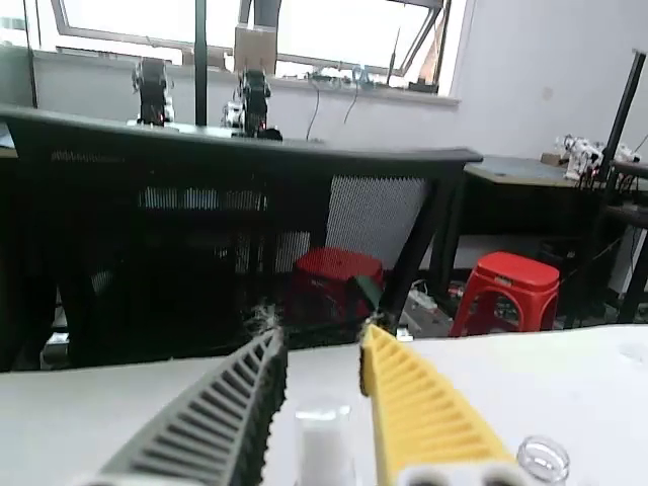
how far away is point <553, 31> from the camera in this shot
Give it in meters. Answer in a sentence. Relative to the camera, point <553, 31> sits at a depth of 2.385 meters.
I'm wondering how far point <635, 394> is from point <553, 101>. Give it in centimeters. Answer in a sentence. From point <553, 101> to point <635, 394> it is 245.9 centimeters.
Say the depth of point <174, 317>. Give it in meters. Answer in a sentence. The z-distance from the camera to point <174, 317> is 0.588 meters.
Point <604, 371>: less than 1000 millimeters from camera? yes
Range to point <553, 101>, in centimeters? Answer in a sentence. Point <553, 101> lies at roughly 251.0 centimeters from the camera.
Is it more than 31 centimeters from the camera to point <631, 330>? yes
